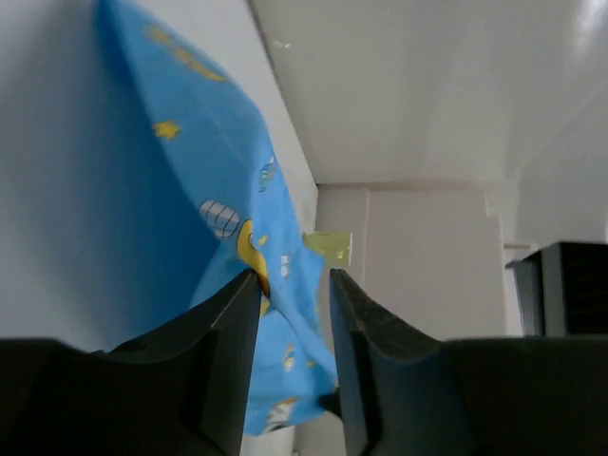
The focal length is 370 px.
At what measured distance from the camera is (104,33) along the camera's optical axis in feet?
0.779

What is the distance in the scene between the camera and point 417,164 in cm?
95.5

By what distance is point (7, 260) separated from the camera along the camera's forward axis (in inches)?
7.33

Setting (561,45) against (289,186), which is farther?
(289,186)

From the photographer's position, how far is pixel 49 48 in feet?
0.673

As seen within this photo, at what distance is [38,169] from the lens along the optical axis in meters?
0.200

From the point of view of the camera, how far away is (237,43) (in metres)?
0.465

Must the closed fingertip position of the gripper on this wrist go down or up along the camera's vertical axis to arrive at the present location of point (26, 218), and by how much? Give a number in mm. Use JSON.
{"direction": "up", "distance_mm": 24}

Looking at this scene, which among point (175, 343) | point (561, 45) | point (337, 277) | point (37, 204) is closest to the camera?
point (175, 343)

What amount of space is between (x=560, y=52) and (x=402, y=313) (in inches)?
26.55

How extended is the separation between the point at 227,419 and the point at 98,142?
216 millimetres

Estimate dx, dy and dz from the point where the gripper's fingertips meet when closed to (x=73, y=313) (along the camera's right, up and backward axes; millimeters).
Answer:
(-139, -33, -79)

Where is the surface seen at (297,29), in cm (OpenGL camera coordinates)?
(-1.3, 30.3, -55.1)

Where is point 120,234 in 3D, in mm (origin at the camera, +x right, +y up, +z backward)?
(-134, -1, -265)

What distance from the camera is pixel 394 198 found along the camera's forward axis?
1.093m

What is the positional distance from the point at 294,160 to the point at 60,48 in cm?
59.3

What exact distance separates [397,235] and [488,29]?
0.613 m

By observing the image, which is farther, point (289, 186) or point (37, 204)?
point (289, 186)

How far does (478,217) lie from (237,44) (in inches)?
32.24

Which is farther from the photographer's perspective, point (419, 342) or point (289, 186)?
point (289, 186)

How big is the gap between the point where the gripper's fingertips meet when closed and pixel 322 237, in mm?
724

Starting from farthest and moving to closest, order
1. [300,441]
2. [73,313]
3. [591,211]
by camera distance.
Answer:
1. [591,211]
2. [300,441]
3. [73,313]

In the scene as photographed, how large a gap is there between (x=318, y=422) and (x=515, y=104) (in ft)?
2.832

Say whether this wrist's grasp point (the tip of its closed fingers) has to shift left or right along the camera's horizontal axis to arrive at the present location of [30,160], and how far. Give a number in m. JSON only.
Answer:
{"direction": "left", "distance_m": 0.141}

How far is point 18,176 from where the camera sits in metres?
0.190

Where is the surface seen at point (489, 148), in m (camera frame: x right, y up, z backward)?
(0.418, 0.193, -0.843)

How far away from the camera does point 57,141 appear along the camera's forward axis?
212 mm
